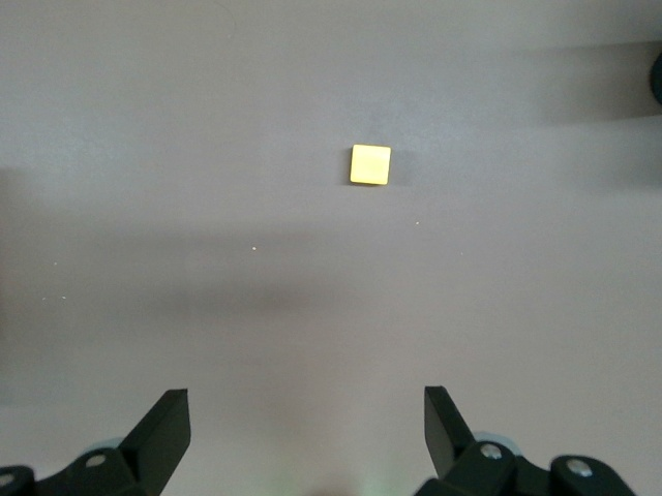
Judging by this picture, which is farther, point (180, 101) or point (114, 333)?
point (114, 333)

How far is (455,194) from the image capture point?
1.919 feet

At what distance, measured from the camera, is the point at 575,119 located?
1.836ft

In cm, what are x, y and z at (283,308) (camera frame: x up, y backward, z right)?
(-9.2, -62.3, -7.7)

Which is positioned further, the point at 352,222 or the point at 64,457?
the point at 64,457

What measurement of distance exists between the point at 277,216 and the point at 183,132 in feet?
0.59

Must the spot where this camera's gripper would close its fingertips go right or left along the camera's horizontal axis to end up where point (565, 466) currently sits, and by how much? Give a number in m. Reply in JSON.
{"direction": "right", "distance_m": 0.068}

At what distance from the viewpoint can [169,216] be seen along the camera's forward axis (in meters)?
0.60

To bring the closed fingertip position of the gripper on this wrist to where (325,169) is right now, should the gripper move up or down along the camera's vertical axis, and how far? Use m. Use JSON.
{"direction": "up", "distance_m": 0.176}

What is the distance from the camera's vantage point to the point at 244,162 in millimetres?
583

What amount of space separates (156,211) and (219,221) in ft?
0.32

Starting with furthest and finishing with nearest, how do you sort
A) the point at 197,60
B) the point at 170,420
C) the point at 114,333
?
the point at 114,333 → the point at 197,60 → the point at 170,420

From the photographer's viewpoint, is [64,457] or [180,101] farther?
[64,457]

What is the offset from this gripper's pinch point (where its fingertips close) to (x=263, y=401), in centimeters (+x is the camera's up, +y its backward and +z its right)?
(-18.9, -49.0, -10.4)

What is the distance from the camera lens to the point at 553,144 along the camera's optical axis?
56.7 centimetres

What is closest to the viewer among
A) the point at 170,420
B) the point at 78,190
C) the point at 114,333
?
the point at 170,420

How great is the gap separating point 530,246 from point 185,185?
521 mm

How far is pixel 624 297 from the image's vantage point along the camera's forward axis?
60.6cm

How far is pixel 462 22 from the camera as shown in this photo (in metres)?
0.54

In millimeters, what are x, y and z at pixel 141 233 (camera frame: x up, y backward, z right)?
(25, -607, -293)

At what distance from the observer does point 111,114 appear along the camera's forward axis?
574 millimetres

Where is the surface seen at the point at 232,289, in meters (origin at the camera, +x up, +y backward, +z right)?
(-0.062, -0.620, -0.157)

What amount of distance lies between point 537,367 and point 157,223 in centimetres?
63.2

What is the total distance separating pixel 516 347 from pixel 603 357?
13.9 cm

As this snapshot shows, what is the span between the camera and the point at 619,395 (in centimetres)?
63.7

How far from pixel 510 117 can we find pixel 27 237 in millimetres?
743

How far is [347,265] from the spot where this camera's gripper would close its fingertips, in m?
0.45
